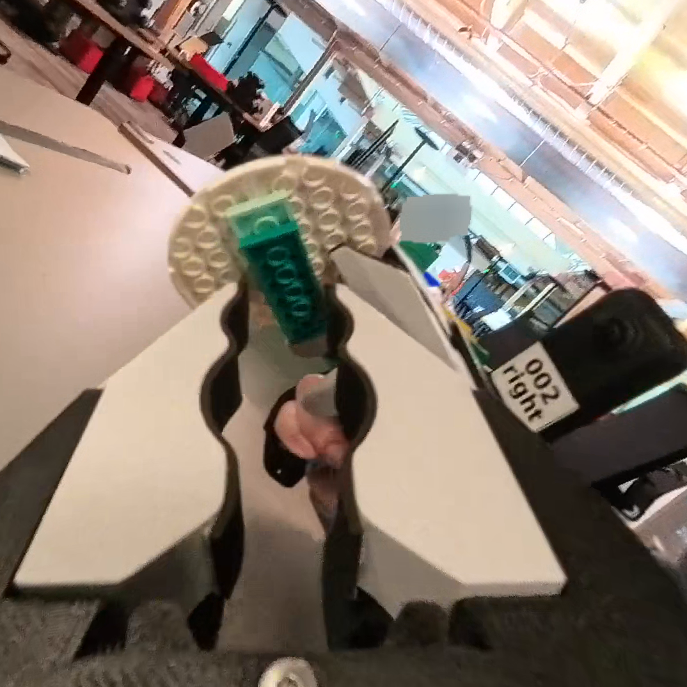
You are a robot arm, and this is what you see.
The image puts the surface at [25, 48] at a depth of 3926 millimetres.
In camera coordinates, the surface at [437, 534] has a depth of 71 millimetres.
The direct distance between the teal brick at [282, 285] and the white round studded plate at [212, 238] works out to 23 millimetres.
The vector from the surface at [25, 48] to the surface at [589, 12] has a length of 4974 millimetres.
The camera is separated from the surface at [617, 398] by 244 millimetres.
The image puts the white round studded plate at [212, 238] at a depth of 135 millimetres.
